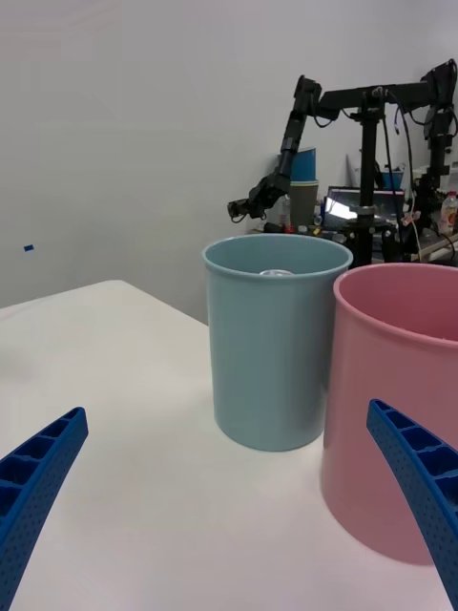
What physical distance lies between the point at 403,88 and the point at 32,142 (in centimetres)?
110.1

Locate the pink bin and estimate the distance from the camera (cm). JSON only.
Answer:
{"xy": [405, 390], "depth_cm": 25.6}

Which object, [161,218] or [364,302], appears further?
[161,218]

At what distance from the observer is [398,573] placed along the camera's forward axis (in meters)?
0.31

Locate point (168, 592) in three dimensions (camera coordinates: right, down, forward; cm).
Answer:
(-4.7, 23.3, 30.3)

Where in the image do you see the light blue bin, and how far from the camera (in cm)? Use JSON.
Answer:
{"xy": [273, 349], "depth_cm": 37.7}

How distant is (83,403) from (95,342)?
0.18 metres

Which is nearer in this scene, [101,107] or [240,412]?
[240,412]

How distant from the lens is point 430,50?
8.778ft

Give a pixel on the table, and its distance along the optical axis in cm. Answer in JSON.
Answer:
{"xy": [123, 401], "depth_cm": 53.0}

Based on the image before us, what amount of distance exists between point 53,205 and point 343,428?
1313 millimetres

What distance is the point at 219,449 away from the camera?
1.462 ft

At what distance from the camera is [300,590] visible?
0.30 metres

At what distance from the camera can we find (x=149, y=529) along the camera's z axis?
0.35 meters

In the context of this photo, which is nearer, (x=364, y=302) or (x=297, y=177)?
(x=364, y=302)

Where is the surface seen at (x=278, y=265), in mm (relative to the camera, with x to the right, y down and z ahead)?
(69, -56, 490)

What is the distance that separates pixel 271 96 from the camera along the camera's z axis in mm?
1826

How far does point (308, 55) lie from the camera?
191.0cm

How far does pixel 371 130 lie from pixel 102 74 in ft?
3.23

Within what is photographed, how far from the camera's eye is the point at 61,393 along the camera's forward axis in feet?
1.80
